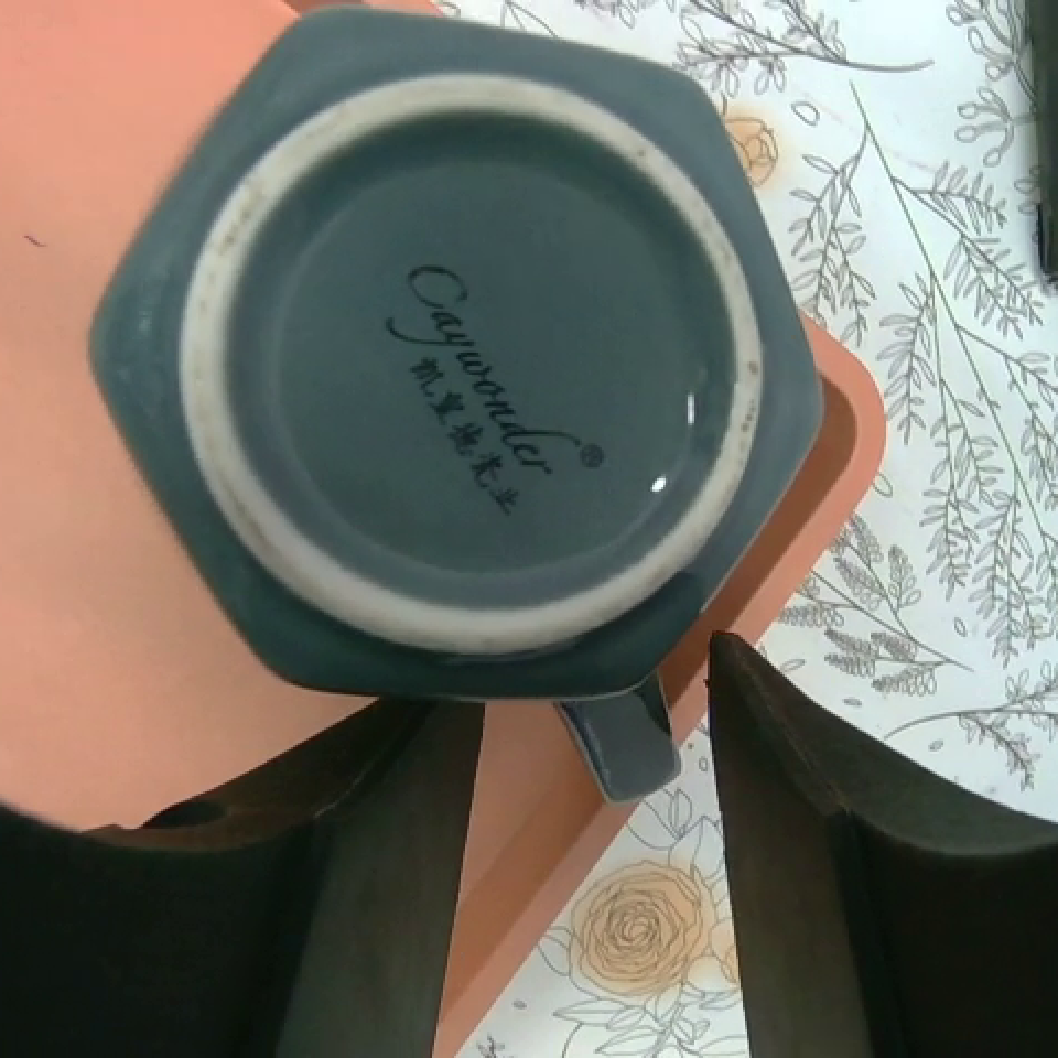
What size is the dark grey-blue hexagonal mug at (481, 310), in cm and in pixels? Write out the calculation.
Actual size ≈ 6.0 cm
Endpoints: (327, 687), (589, 49)
Apparent size = √((589 - 327)² + (687 - 49)²) = 690 px
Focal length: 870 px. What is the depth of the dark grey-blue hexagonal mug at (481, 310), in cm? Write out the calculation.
Depth = focal length · actual size / apparent size = 870 · 6.0 / 690 = 7.6 cm
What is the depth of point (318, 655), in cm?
7.3
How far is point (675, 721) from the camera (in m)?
0.182
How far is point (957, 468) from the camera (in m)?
0.227
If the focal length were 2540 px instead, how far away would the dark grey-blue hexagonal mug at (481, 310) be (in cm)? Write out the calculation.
Depth = focal length · actual size / apparent size = 2540 · 6.0 / 690 = 22.1 cm
